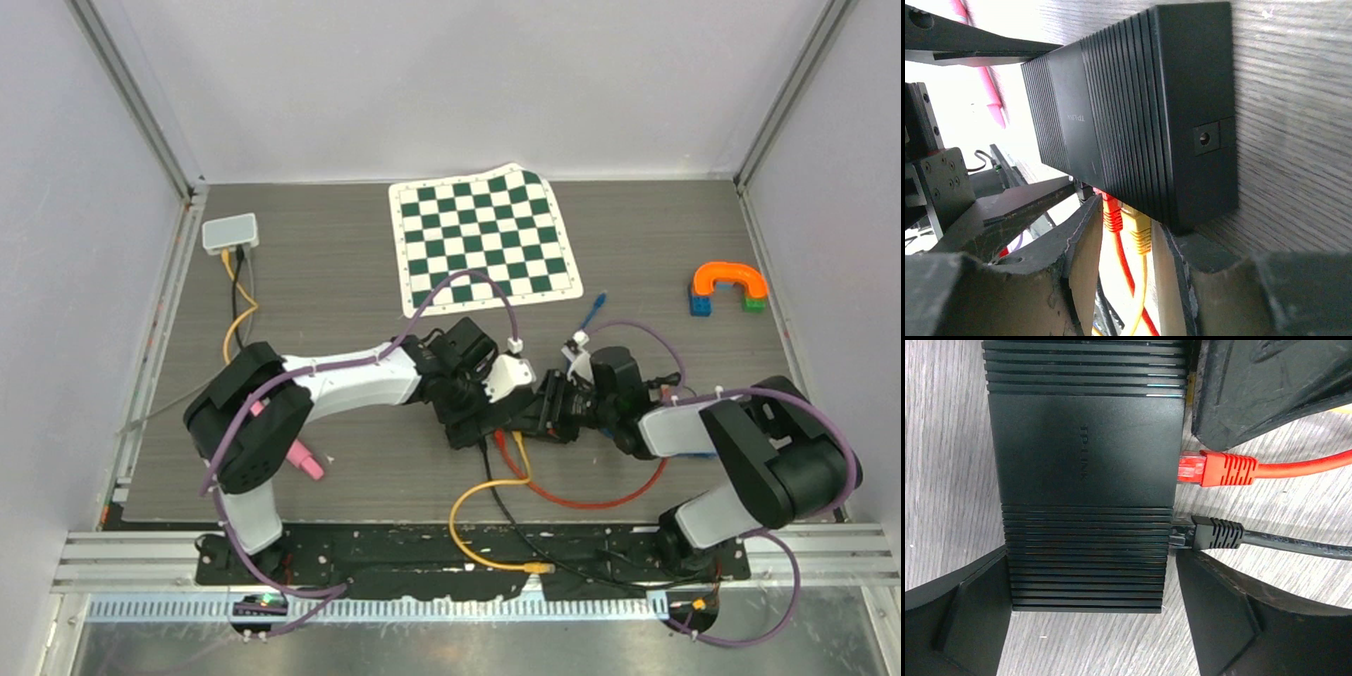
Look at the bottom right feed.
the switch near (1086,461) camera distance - 11 centimetres
